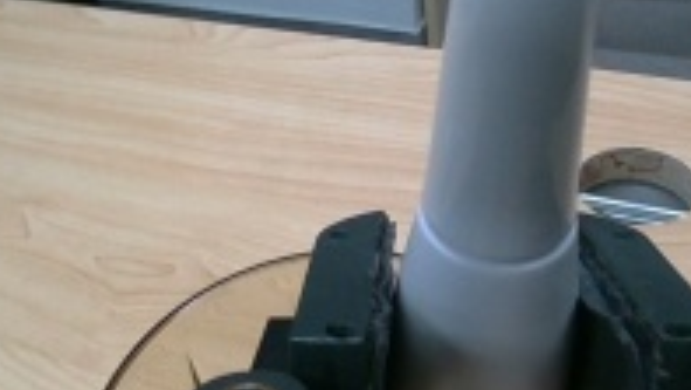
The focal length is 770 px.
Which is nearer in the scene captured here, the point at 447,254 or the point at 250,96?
the point at 447,254

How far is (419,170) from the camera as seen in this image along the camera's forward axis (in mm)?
330

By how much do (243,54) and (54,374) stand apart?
0.706 feet

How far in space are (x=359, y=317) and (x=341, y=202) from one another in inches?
9.53

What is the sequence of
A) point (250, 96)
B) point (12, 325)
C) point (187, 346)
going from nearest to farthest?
point (187, 346) → point (12, 325) → point (250, 96)

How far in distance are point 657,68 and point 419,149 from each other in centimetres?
116.6

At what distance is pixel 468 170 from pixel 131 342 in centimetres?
22.5

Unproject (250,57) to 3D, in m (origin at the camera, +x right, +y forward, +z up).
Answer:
(-0.050, 0.425, 0.074)

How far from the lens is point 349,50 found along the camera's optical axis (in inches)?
16.45

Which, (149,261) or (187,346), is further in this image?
(149,261)

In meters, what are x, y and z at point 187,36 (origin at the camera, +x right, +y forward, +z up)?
(-0.090, 0.454, 0.091)

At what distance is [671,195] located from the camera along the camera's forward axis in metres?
0.297

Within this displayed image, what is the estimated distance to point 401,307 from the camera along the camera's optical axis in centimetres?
8.7

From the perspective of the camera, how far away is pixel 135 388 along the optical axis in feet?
0.453

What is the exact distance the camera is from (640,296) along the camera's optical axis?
0.079m

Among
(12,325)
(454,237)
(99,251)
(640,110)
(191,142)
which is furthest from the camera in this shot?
(191,142)

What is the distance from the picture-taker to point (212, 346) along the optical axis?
15.0 centimetres

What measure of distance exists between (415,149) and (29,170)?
0.181 m

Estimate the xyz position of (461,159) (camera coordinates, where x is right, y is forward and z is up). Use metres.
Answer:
(0.012, 0.076, 0.003)

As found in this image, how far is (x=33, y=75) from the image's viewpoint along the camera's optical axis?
0.443 metres

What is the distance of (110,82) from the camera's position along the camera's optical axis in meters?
0.424

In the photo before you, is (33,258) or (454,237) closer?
(454,237)
